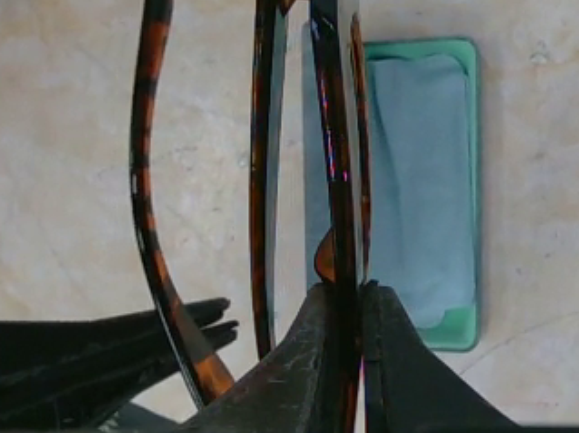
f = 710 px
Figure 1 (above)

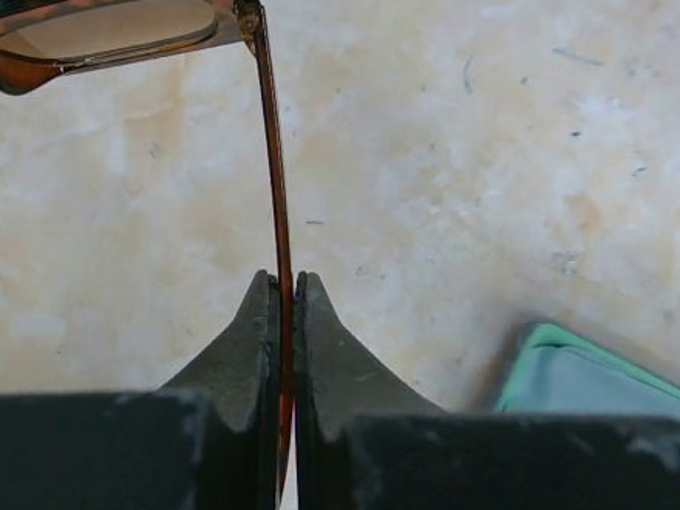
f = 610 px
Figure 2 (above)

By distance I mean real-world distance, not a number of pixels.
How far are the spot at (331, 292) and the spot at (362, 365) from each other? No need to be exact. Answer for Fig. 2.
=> Around 7 inches
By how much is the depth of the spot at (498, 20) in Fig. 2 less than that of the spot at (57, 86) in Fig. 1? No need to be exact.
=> 6 inches
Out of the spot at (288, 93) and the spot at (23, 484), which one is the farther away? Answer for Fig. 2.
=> The spot at (288, 93)
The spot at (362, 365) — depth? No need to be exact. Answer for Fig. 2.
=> Around 4 inches
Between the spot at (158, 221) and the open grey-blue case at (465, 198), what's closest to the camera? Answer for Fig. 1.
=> The open grey-blue case at (465, 198)
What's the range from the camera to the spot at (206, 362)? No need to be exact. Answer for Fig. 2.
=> Around 4 inches
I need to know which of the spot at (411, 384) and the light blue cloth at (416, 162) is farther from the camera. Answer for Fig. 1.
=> The light blue cloth at (416, 162)
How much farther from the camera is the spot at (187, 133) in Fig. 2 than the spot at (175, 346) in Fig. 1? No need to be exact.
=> 4 inches
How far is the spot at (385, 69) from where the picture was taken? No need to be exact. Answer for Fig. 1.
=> Around 14 inches
